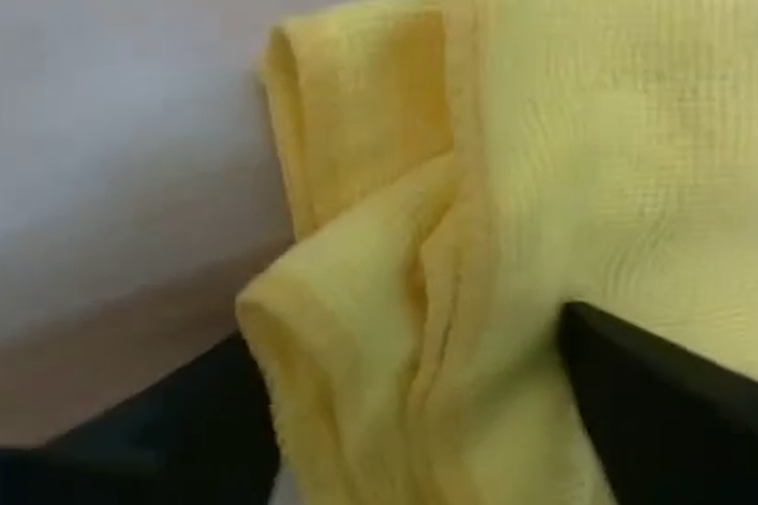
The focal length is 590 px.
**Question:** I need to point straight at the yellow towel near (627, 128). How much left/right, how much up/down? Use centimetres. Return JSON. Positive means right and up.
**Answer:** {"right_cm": 4.0, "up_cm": 3.5}

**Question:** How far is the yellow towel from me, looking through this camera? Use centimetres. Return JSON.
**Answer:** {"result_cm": 11.5}

